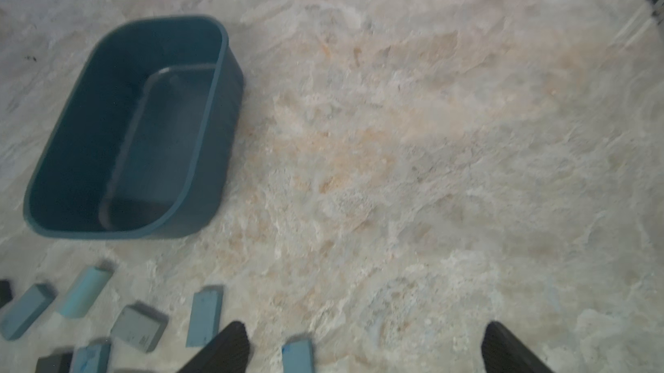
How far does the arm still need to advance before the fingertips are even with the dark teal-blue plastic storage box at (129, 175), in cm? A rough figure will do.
~23 cm
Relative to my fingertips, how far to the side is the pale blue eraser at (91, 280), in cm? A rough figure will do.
Left 28 cm
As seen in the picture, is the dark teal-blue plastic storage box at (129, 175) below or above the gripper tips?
Above
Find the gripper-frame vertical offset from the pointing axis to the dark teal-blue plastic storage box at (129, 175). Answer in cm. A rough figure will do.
Down 5 cm
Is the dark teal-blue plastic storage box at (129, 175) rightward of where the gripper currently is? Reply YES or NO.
NO
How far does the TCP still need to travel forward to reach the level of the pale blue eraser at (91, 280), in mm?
~138 mm
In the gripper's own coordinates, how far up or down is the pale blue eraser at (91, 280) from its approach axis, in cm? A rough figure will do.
Down 12 cm
